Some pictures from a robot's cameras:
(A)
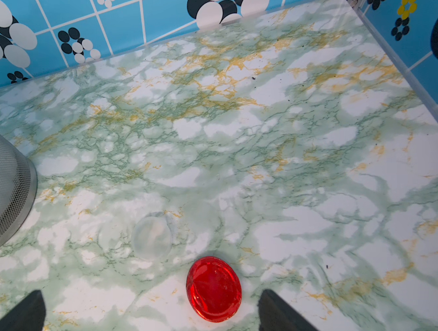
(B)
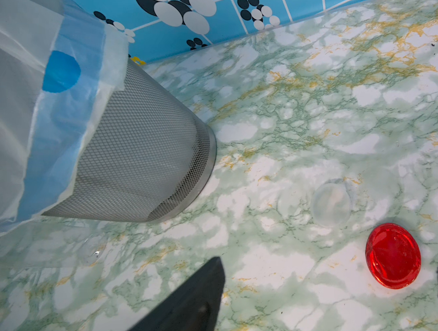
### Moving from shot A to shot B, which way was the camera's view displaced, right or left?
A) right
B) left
B

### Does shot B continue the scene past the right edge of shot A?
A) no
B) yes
A

